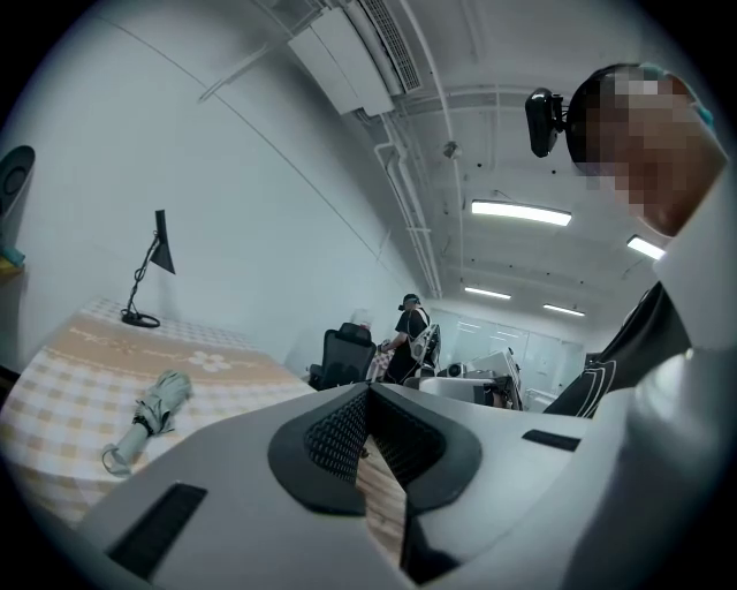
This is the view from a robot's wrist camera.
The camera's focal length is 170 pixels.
Question: The ceiling lights near (519, 214) is it farther from camera than pixel (518, 348)? Return a boolean.
Answer: false

Question: Is pixel (446, 270) less than 10 metres out from the lens? Return a boolean.
Answer: true

Question: How far into the scene is pixel (214, 383), counting from the camera? Answer in m. Leave out the unit.
Answer: 0.44

Question: From where the camera stands, is pixel (471, 333) or pixel (426, 183) closer?
Answer: pixel (426, 183)

Question: Can you tell how far pixel (500, 304) is from the camera? Answer in m. Leave out the unit.
Answer: 4.45

Question: Camera distance of pixel (504, 171)? Answer in m. Leave out the unit.
Answer: 1.71

Question: How far would I have to move to get from pixel (504, 171) to pixel (518, 348) in a straight line? Answer in m. Leave out the unit.
Answer: 4.58

Question: So how far is pixel (500, 304) from the ceiling lights near (519, 214)? Answer in m. Leave out the unit.
Answer: 3.95

